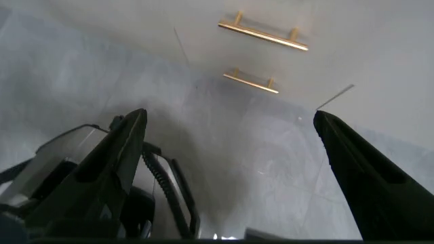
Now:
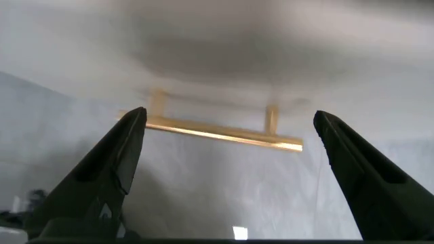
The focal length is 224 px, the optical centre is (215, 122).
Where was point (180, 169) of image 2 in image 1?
[210, 136]
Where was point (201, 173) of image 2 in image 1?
[226, 143]
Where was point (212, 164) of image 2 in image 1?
[236, 137]
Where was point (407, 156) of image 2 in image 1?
[403, 165]
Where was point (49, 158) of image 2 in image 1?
[116, 109]
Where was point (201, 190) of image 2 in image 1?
[223, 155]
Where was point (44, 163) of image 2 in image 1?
[112, 111]
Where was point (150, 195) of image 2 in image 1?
[183, 151]
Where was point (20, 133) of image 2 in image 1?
[100, 88]
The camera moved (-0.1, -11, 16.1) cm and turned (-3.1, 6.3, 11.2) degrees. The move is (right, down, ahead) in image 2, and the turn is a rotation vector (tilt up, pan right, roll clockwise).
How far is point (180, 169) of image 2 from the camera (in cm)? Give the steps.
Same point in image 1: (210, 136)
Lens distortion: small
With the camera's turn undone = (210, 136) rotated by (3.1, -6.3, -11.2) degrees = (187, 127)
Parallax in y = 127 − 169 = -42 px
Pixels from centre = 127 − 122 = 5 px
Depth = (focal length × move down − pixels from centre × move ahead) / parallax = (224 × (-11) − 5 × 16.1) / (-42) = (-2464 − 80.5) / (-42) = -2544.5 / (-42) = 60.6 cm
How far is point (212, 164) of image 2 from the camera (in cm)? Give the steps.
Same point in image 1: (236, 137)
Lens distortion: small
With the camera's turn undone = (236, 137) rotated by (3.1, -6.3, -11.2) degrees = (213, 123)
Parallax in y = 123 − 164 = -41 px
Pixels from centre = 123 − 122 = 1 px
Depth = (focal length × move down − pixels from centre × move ahead) / parallax = (224 × (-11) − 1 × 16.1) / (-41) = (-2464 − 16.1) / (-41) = -2480.1 / (-41) = 60.5 cm
